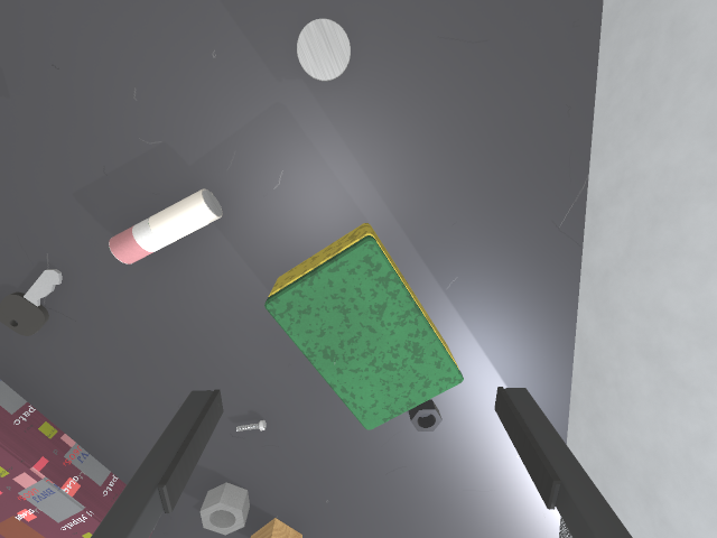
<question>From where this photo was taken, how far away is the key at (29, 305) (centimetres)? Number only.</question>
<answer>17.5</answer>
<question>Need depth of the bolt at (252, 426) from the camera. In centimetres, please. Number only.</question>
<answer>20.5</answer>
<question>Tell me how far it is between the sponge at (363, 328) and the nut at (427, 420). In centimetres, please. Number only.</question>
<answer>9.3</answer>
